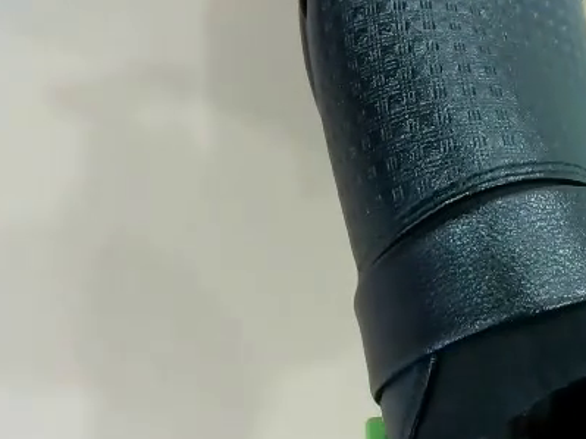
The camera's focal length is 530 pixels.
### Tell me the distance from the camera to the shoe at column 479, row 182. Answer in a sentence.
The shoe at column 479, row 182 lies at roughly 4 inches from the camera.

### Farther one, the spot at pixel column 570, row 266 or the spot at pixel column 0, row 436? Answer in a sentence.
Depth comparison of the spot at pixel column 570, row 266 and the spot at pixel column 0, row 436: the farther is the spot at pixel column 0, row 436.

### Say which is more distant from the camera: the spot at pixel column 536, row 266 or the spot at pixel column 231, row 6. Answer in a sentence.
Between the spot at pixel column 536, row 266 and the spot at pixel column 231, row 6, the greater distance from the camera belongs to the spot at pixel column 231, row 6.

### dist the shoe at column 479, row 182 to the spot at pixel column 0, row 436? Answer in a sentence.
The shoe at column 479, row 182 and the spot at pixel column 0, row 436 are 14 inches apart.

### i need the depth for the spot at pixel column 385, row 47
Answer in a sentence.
In camera coordinates, the spot at pixel column 385, row 47 has a depth of 4 inches.

